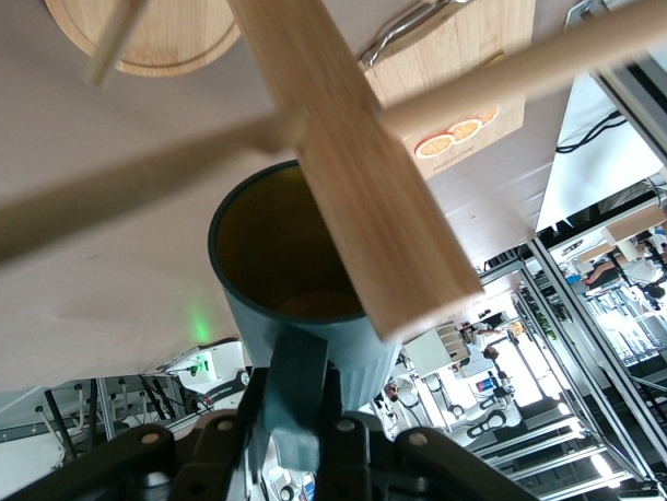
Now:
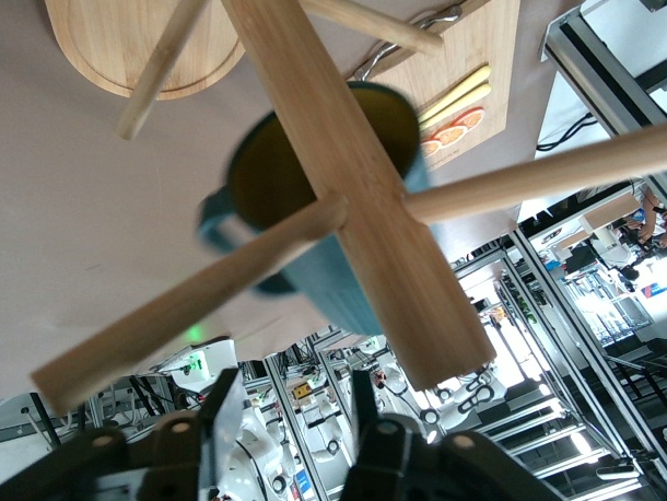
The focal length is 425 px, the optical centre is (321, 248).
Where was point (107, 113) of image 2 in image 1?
[104, 89]
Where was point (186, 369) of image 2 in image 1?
[193, 369]
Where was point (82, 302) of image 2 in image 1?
[85, 293]
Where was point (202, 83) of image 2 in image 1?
[201, 60]
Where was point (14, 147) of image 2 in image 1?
[9, 121]
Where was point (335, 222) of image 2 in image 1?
[293, 138]
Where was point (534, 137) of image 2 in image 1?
[553, 138]
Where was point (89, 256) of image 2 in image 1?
[90, 244]
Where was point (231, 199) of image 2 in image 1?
moved
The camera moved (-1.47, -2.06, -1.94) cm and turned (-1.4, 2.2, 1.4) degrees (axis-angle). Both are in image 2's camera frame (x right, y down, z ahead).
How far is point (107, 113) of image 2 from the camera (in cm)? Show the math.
In image 1: (104, 89)
Lens distortion: small
Corrected for the turn = (104, 89) rotated by (1.4, -2.2, -1.4) degrees = (77, 79)
Disparity in y = 79 − 113 = -34 px
Pixels from centre = 79 − 248 = -169 px
Depth = (focal length × move down − pixels from centre × move ahead) ÷ disparity = (425 × (-2.06) − (-169) × (-1.94)) ÷ (-34) = (-875.5 − 327.86) ÷ (-34) = -1203.36 ÷ (-34) = 35.4 cm
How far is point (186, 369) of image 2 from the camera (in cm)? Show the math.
In image 1: (193, 369)
Lens distortion: small
Corrected for the turn = (193, 369) rotated by (1.4, -2.2, -1.4) degrees = (179, 363)
Disparity in x = 179 − 186 = -7 px, too small to triangulate
Estimated depth ≈ 118.2 cm
